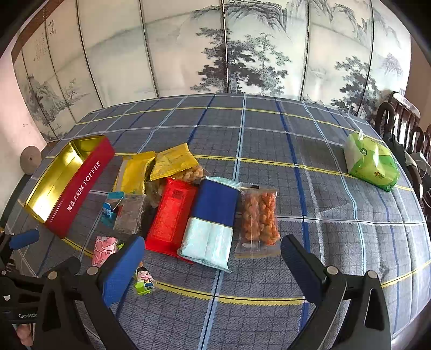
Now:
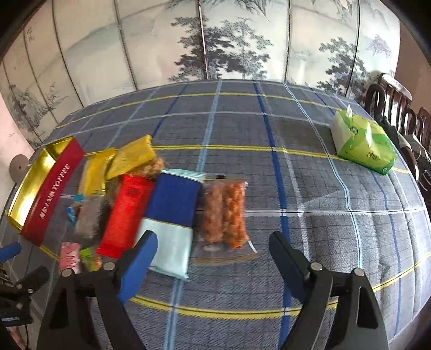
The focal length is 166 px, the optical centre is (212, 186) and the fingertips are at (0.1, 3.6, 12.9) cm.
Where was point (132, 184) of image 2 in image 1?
[175, 187]
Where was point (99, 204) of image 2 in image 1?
[142, 203]
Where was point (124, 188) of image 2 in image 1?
[168, 190]
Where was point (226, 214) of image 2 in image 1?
[262, 218]
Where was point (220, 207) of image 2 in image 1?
[257, 212]
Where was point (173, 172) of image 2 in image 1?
[214, 179]
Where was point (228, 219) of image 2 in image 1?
[263, 222]
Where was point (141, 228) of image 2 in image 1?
[189, 226]
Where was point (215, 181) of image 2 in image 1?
[251, 190]
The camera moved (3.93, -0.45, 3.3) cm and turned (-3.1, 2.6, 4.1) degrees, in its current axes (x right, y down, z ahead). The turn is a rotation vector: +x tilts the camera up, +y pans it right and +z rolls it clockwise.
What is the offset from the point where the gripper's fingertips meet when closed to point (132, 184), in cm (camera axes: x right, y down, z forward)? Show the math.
In image 1: (175, 187)
Lens distortion: too large to triangulate
Depth: about 18.9 cm
Right of the camera: about -9.9 cm
Down from the camera: about -0.2 cm
From the fingertips = (right, down, depth) - fingertips = (-9.9, -0.2, 18.9) - (0.1, 3.6, 12.9) = (-10.0, -3.8, 6.0) cm
Would the fingertips close on that exact spot? no
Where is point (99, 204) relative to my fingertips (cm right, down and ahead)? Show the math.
In image 1: (142, 203)
Lens distortion: too large to triangulate
Depth: about 17.0 cm
Right of the camera: about -13.9 cm
Down from the camera: about 2.2 cm
From the fingertips = (right, down, depth) - fingertips = (-13.9, 2.2, 17.0) - (0.1, 3.6, 12.9) = (-14.0, -1.4, 4.1) cm
Would the fingertips close on that exact spot? no
